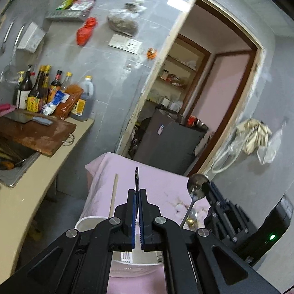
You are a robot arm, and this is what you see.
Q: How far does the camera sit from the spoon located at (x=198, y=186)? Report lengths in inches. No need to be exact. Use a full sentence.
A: Looking through the camera, the spoon located at (x=198, y=186) is about 9in away.
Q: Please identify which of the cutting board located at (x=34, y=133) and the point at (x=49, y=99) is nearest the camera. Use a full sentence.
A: Weighing the cutting board located at (x=34, y=133) against the point at (x=49, y=99) for camera distance, the nearer is the cutting board located at (x=34, y=133).
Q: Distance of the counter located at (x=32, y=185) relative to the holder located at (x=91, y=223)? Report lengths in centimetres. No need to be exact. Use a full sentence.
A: The segment joining the holder located at (x=91, y=223) and the counter located at (x=32, y=185) has a length of 23cm.
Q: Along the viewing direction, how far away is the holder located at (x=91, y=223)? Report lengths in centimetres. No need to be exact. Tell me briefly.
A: The holder located at (x=91, y=223) sits 17cm from the camera.
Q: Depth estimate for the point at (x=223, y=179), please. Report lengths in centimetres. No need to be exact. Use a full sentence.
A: In camera coordinates, the point at (x=223, y=179) has a depth of 101cm.
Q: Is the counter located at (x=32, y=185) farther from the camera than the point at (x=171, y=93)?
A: nope
